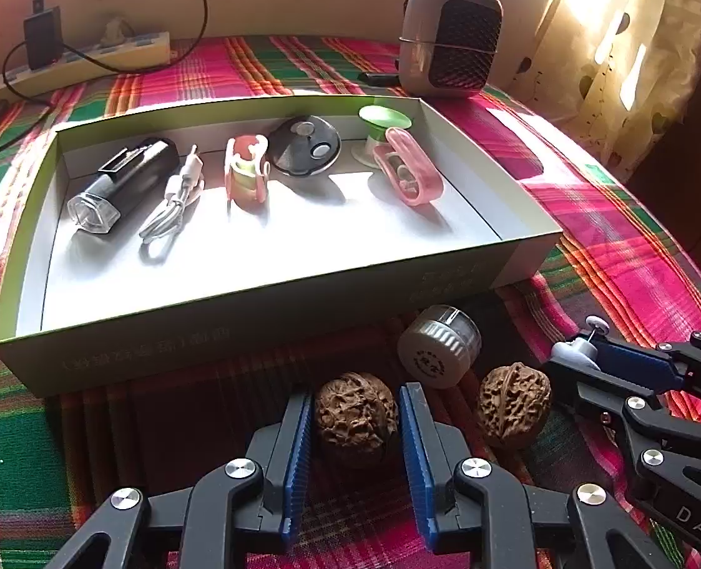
Measured from the camera, the surface at (274, 302) is 12.1cm away.
Looking at the surface at (82, 329) and the surface at (250, 319), what sits nearer the lens is the surface at (82, 329).
Of the surface at (383, 145) and the surface at (623, 66), the one with the larger depth is the surface at (623, 66).
Measured point to point, the surface at (383, 145) and the surface at (274, 302) are 14.2cm apart.
The distance between the lens and the surface at (638, 335) is 18.7cm.
The distance between the camera and the surface at (339, 531) comes out to 10.2cm.
